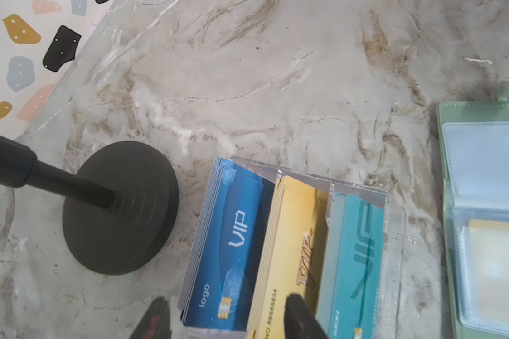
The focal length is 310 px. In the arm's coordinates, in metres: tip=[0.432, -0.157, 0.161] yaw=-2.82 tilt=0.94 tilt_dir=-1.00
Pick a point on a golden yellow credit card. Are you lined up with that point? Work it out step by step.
Golden yellow credit card: at (290, 266)
Going straight down, the gripper lands at: (272, 308)
Error right in the picture ~ 0.011 m
Error up in the picture ~ 0.021 m
Picture right, in the arm's axes = (cos(yaw), sin(yaw)) = (cos(-2.82), sin(-2.82)) = (-0.949, -0.316)
Picture up, in the arm's axes = (-sin(yaw), cos(yaw)) = (0.316, -0.949)
Move = error right * picture right + error up * picture up = 0.011 * (-0.949, -0.316) + 0.021 * (0.316, -0.949) = (-0.004, -0.023) m
Target = tip + move = (0.432, -0.157) + (-0.004, -0.023) = (0.428, -0.180) m
Distance to move = sqrt((-0.004)**2 + (-0.023)**2) = 0.023 m
Lined up (within 0.02 m)? 0.023 >= 0.02, so no
